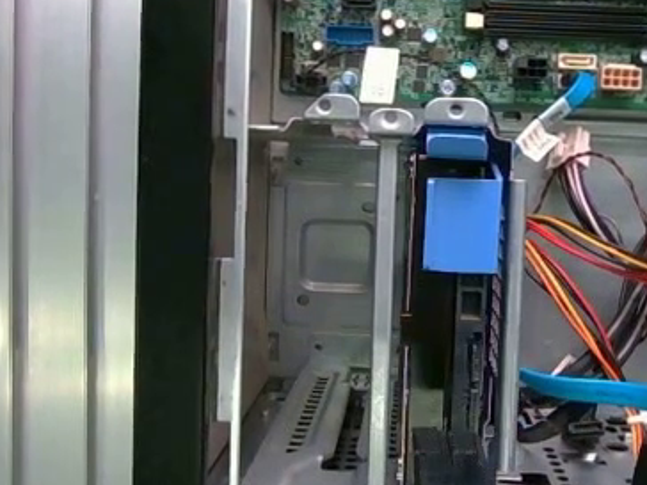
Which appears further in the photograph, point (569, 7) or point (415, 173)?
point (569, 7)

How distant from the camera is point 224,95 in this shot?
186 millimetres

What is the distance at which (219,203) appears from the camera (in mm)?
188

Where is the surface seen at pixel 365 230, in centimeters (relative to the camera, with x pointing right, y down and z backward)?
(2.1, -0.6, -35.1)

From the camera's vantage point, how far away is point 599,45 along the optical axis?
0.312 meters

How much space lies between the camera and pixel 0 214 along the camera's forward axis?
1.244 feet

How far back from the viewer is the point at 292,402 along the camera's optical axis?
30.6 cm

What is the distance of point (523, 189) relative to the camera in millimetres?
200

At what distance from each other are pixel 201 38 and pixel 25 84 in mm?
227

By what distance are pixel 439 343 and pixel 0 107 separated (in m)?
0.279

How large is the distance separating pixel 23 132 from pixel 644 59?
30.8 cm

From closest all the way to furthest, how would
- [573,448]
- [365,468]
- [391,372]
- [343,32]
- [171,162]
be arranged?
1. [171,162]
2. [391,372]
3. [365,468]
4. [573,448]
5. [343,32]

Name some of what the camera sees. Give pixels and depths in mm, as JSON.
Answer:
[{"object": "disk", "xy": [455, 288], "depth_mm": 200}]

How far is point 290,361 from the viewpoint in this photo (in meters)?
0.363

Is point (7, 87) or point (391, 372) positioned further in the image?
point (7, 87)

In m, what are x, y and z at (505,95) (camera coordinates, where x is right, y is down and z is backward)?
(0.086, -0.070, -0.322)

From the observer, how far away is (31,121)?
1.220 feet

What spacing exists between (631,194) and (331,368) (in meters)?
0.171
